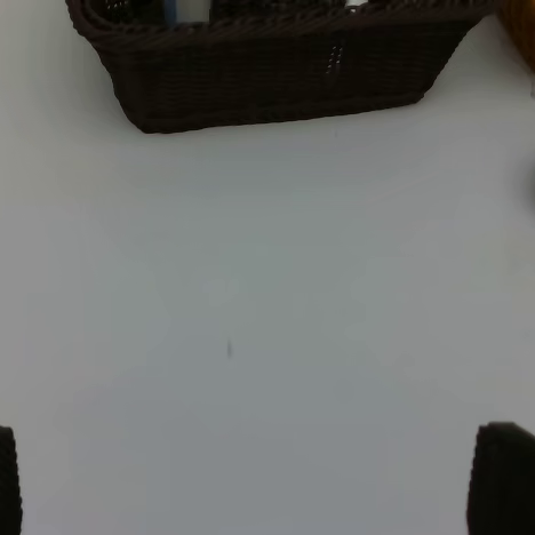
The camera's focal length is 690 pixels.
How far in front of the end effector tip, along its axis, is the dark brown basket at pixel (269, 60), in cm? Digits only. 39.9
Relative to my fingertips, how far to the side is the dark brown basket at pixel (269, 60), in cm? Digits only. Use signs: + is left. -2.9
